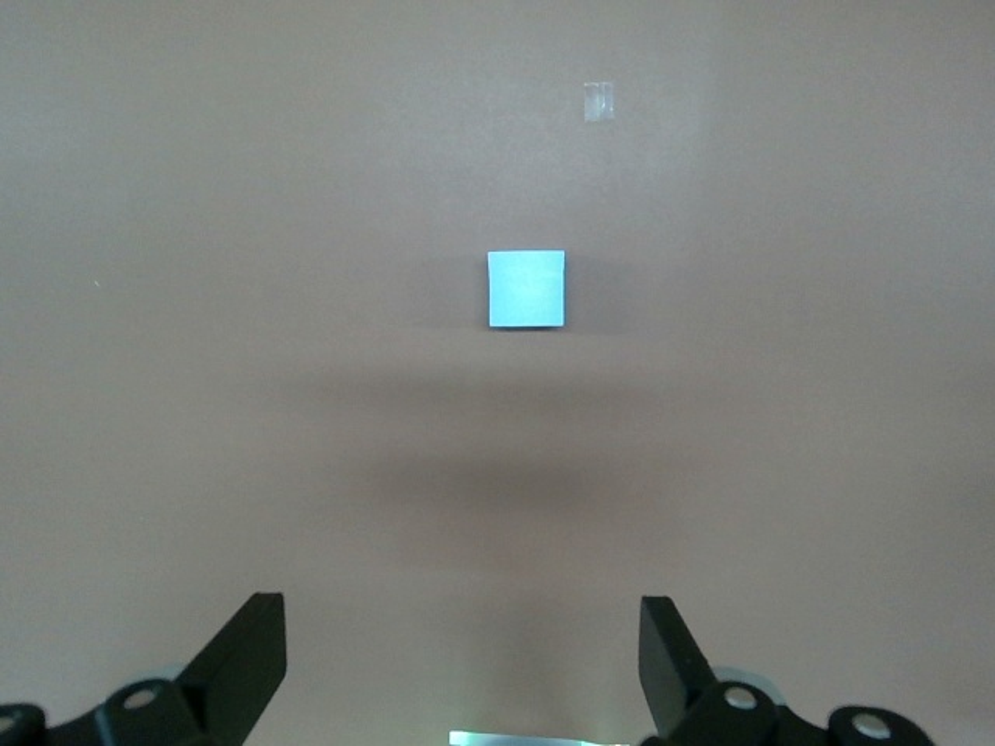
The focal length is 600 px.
How far must the arm move sideways so the gripper is aligned with the light blue block at (526, 275) in meters? Digits only. Count right as positive.
0.029

would 0.8 meters of forward travel leave the gripper short of the light blue block at (526, 275)
Reply YES or NO.
NO

Quick one: in the hand's frame, is the light blue block at (526, 275) up or down from the tool line, and how far in meters? Digits only. Count up as positive.
0.118

